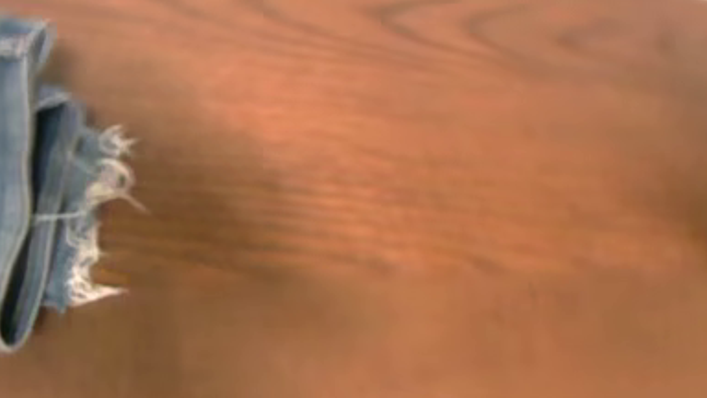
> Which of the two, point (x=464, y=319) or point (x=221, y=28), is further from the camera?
Point (x=221, y=28)
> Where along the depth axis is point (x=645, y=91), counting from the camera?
60.4 cm
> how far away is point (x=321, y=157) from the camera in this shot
46.1 cm
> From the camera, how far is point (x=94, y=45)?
45.5 cm
